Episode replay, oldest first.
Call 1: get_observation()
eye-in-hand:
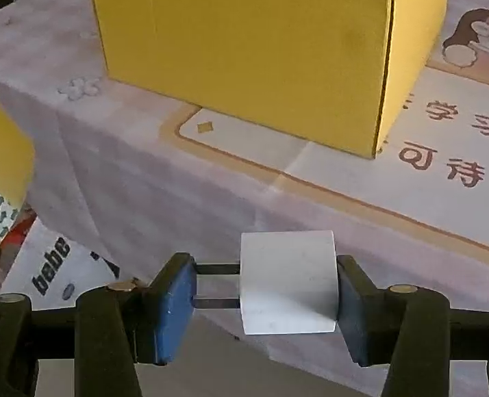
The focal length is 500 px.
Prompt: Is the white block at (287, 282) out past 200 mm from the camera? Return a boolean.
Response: false

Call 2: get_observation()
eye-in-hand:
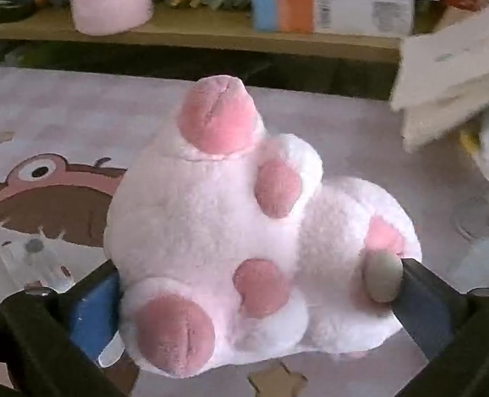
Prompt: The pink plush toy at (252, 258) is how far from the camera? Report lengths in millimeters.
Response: 123 mm

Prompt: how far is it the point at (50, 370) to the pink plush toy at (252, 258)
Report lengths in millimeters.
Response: 64 mm

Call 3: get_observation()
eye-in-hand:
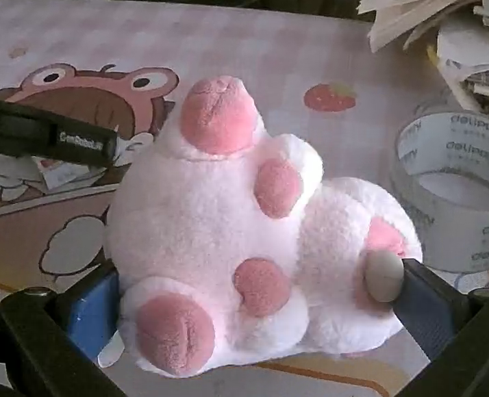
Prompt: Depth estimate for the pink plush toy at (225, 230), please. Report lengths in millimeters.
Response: 123 mm

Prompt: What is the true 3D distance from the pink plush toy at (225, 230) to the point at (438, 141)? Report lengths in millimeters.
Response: 194 mm

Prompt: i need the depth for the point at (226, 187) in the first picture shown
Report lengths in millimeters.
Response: 326 mm

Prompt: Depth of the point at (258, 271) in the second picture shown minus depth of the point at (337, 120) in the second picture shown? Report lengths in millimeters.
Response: -282 mm

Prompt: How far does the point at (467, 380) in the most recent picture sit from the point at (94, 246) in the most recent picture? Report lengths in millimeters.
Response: 237 mm

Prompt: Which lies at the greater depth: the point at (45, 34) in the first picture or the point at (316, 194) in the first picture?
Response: the point at (45, 34) in the first picture

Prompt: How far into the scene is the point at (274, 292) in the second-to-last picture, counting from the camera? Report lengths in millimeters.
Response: 121 mm

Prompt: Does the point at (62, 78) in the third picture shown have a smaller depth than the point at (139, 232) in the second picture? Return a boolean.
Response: false

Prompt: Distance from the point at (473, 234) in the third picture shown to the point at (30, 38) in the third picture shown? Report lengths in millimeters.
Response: 454 mm

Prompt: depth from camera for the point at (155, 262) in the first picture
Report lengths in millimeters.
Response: 449 mm

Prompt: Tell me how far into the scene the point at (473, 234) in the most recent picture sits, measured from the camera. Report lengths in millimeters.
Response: 225 mm

